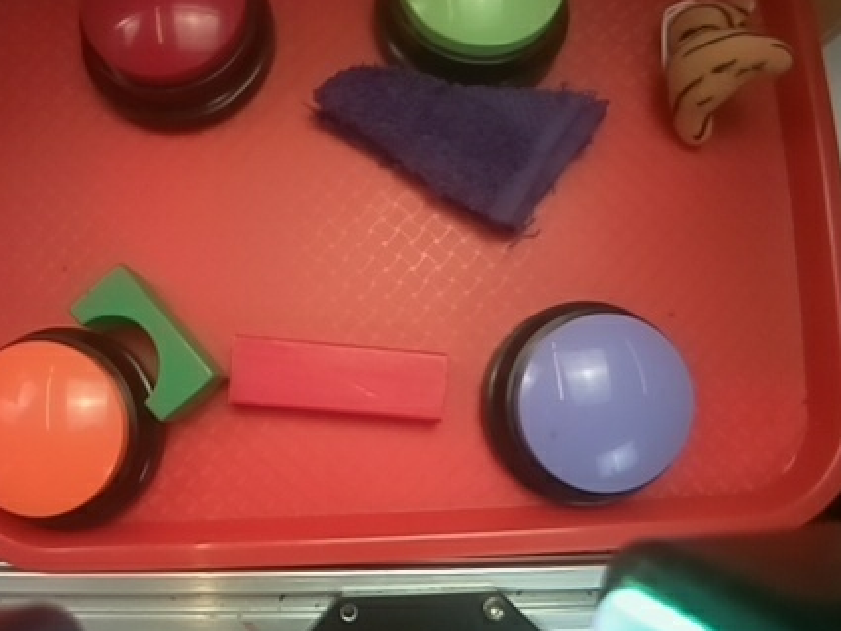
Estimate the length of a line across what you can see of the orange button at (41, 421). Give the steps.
Physical size ≈ 6.9 cm
Edge pixels: (41, 341), (41, 517)
Apparent size = 517 − 341 = 176 px
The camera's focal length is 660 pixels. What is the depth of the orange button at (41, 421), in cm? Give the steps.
Depth = focal length × physical size ÷ apparent size = 660 × 6.9 ÷ 176 = 25.9 cm
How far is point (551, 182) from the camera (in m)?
0.281
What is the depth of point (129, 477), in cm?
26.6
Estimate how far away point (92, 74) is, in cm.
28.0
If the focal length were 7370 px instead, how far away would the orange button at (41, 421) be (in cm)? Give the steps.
Depth = focal length × physical size ÷ apparent size = 7370 × 6.9 ÷ 176 = 288.9 cm
